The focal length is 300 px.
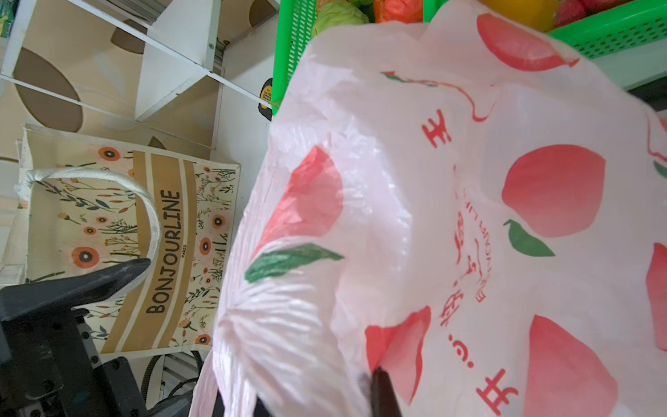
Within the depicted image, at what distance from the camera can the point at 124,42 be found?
29.30 inches

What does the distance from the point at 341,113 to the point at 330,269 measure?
0.06 m

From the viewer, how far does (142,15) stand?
765 mm

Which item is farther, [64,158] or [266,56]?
[266,56]

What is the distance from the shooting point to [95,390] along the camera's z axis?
0.25m

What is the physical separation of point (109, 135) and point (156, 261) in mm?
342

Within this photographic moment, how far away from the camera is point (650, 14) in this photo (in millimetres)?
174

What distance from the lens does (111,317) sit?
1.661 ft

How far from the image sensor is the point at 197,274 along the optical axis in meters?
0.60

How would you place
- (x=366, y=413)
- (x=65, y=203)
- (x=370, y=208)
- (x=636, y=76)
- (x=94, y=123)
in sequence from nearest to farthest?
(x=366, y=413) < (x=370, y=208) < (x=636, y=76) < (x=65, y=203) < (x=94, y=123)

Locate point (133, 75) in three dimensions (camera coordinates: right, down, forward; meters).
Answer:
(-0.444, -0.280, 0.751)

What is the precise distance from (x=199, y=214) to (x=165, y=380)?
0.41m

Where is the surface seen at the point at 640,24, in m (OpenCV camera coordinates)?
(0.208, -0.118, 0.181)

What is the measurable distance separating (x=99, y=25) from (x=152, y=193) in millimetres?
415

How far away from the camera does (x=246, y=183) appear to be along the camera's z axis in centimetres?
65.6

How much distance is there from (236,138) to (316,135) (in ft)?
2.12

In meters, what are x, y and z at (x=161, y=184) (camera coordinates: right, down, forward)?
(-0.300, -0.039, 0.576)

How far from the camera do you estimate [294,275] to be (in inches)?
3.54

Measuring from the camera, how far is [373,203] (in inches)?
4.17

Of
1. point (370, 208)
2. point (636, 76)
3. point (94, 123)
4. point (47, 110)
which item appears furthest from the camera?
point (94, 123)

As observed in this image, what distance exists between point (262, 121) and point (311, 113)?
56.0cm

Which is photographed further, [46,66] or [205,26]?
[46,66]

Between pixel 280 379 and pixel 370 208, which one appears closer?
pixel 280 379
